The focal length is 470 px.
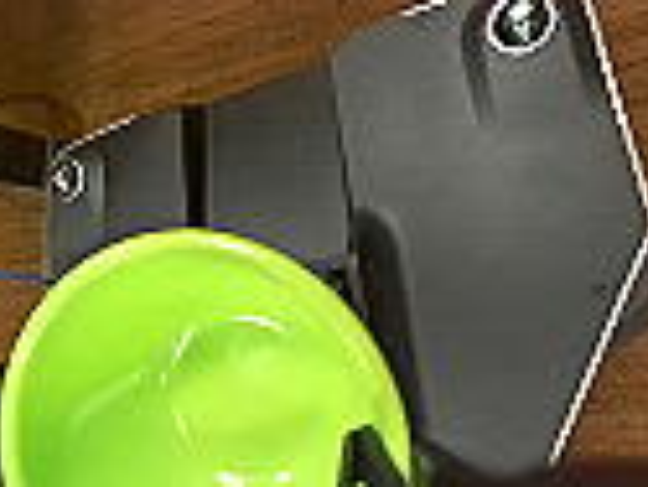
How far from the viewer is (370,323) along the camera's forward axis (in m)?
0.403

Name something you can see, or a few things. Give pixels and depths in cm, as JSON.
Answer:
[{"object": "green bowl", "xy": [199, 370], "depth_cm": 17.0}]

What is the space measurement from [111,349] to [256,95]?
0.458 metres

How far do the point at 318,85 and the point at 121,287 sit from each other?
1.394 feet

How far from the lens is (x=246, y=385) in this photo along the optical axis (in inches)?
6.56

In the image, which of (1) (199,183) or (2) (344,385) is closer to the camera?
(2) (344,385)

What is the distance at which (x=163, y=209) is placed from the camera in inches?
21.03

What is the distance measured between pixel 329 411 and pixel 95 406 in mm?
80

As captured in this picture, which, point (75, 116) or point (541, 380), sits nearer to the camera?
point (541, 380)

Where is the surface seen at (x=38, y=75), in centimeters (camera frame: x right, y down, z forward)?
(-57.0, -33.8, 92.4)

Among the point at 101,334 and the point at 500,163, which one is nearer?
the point at 101,334

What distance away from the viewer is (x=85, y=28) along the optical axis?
90.7cm

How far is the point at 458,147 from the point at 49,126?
0.856m

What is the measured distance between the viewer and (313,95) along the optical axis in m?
0.526

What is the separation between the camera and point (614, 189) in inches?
14.24

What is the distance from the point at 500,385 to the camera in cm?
36.3

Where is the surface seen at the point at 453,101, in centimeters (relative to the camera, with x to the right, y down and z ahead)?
(11.6, -12.8, 42.0)

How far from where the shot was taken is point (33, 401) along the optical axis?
0.151 meters
